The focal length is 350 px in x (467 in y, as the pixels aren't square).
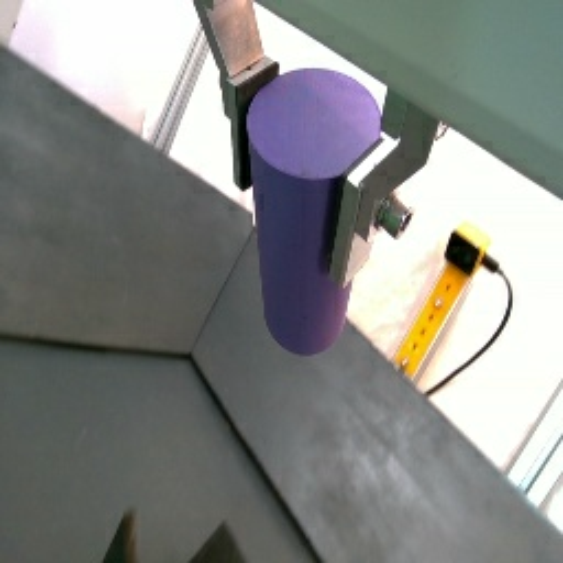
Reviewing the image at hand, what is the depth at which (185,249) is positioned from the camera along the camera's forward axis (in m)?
0.48

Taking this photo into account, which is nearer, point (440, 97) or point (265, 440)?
point (440, 97)

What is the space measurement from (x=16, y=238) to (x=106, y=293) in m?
0.09

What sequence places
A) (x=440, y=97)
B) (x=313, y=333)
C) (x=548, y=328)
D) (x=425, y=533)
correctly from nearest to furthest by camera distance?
(x=440, y=97)
(x=313, y=333)
(x=425, y=533)
(x=548, y=328)

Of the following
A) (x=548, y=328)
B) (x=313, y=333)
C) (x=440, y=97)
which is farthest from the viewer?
(x=548, y=328)

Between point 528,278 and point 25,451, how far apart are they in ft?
1.92

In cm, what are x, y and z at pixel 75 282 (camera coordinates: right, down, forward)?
(-20.6, -0.1, 35.4)

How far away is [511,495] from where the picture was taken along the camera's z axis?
0.36 m

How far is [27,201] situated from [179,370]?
0.716ft

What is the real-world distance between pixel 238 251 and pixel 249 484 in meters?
0.30

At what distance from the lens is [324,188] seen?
0.11 metres

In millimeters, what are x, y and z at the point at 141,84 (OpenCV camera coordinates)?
(-359, -404, 922)

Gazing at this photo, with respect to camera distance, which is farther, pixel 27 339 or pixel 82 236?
pixel 82 236

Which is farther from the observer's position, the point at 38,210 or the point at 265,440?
the point at 265,440

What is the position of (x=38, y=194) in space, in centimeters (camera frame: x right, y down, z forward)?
(-23.1, -6.6, 33.4)

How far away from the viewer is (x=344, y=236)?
11.8 cm

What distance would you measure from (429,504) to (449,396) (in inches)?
6.90

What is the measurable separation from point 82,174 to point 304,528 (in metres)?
0.37

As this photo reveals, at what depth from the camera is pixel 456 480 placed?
37.5 cm

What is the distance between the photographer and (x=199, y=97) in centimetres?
90.0

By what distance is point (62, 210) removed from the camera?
1.151 ft

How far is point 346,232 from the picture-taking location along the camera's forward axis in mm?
117

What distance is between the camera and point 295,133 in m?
0.12
